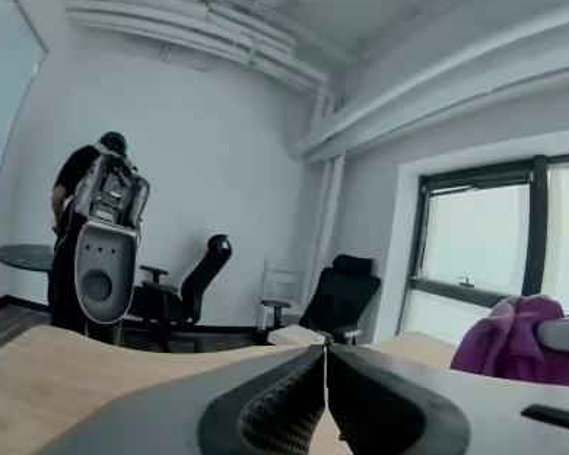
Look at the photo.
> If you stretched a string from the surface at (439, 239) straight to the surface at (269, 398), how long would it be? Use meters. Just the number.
1.86
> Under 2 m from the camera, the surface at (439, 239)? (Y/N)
Y
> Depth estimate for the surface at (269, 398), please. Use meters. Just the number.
0.07
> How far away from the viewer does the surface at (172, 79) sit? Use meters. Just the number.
2.00
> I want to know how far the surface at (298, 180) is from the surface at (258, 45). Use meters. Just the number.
1.43
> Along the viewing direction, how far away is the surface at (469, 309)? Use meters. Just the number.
1.13
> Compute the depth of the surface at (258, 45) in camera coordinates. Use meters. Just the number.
1.79
